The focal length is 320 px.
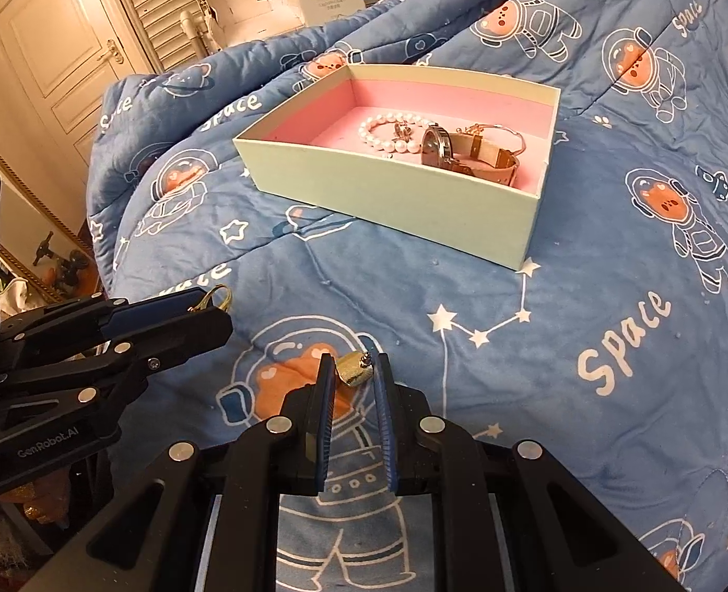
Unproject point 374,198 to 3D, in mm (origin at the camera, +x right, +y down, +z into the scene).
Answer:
(6, -53, 171)

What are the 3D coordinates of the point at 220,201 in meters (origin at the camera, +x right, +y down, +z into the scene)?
(-0.113, -0.073, 0.228)

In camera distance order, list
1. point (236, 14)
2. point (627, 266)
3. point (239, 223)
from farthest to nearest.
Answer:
point (236, 14) → point (239, 223) → point (627, 266)

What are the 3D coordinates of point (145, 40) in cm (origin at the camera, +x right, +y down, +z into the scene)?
(-93.1, -108.6, 79.5)

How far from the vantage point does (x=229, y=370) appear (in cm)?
14.7

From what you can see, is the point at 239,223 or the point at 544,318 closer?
the point at 544,318

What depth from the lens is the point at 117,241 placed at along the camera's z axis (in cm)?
27.4

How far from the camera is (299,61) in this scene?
0.295m

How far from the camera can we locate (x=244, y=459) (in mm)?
65

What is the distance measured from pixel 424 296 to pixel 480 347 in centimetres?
3.8

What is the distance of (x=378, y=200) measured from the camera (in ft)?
0.559

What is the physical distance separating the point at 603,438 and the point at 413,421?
3.49 inches

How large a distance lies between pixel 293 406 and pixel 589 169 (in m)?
0.243

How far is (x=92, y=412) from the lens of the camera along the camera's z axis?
0.066m

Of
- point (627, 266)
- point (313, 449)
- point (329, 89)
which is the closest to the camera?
point (313, 449)

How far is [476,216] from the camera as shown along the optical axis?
140mm

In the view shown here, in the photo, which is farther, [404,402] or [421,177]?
[421,177]

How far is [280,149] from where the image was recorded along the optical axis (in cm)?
17.8

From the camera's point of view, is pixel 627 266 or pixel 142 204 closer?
pixel 627 266

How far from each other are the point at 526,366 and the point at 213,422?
0.143m

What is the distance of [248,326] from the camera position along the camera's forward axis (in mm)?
162

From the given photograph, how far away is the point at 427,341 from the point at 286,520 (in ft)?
0.320

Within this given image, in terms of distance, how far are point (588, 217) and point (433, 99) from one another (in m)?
0.170
